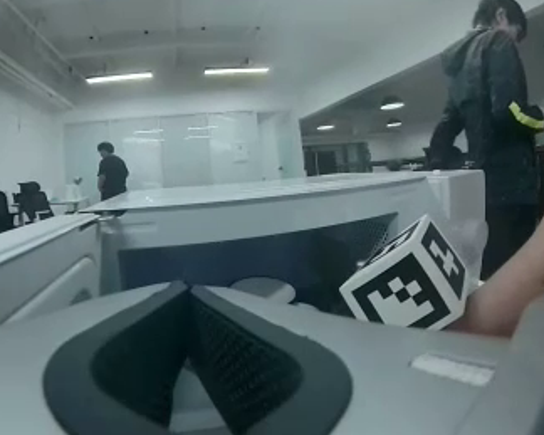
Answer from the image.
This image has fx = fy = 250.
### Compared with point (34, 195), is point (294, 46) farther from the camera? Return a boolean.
true

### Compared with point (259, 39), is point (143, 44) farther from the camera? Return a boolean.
false

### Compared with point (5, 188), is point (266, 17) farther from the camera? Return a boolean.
true

